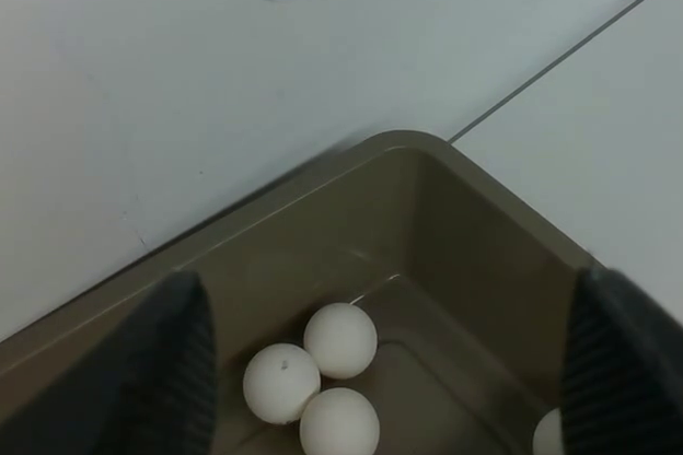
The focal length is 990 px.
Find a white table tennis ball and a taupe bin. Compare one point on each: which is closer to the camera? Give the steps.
White table tennis ball: at (343, 338), depth ≈ 53.3 cm
Taupe bin: at (395, 231), depth ≈ 59.2 cm
Comparison: 53.3 < 59.2
Closer to the camera: white table tennis ball
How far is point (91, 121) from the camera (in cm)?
43.1
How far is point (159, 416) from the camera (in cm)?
9.1
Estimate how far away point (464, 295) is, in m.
0.575
